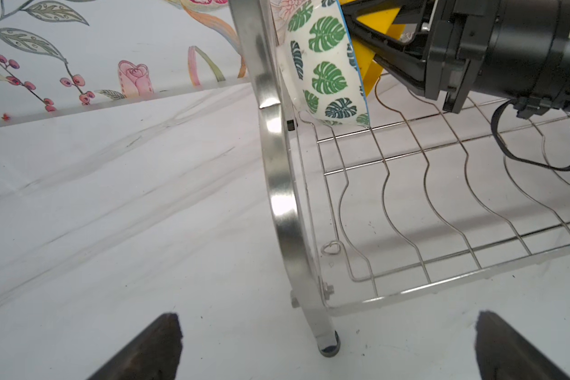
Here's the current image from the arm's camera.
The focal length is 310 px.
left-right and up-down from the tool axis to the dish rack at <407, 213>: Right by 8 centimetres, down by 8 centimetres
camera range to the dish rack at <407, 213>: 28 centimetres
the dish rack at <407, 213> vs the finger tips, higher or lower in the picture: Higher
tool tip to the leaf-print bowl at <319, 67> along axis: 16 centimetres
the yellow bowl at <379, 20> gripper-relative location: Right by 4 centimetres, up by 7 centimetres, forward by 18 centimetres
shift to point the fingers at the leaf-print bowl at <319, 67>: Left by 0 centimetres, up by 4 centimetres
